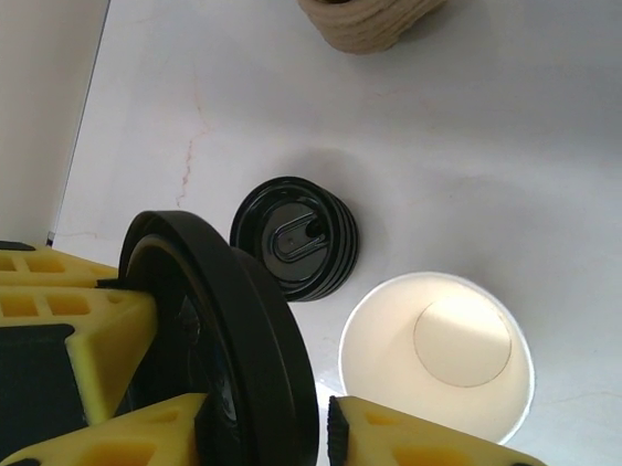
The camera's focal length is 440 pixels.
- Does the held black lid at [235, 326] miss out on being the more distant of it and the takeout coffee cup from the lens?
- yes
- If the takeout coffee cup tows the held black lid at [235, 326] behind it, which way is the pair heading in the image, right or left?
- right
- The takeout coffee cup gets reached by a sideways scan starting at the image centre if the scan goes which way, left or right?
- right
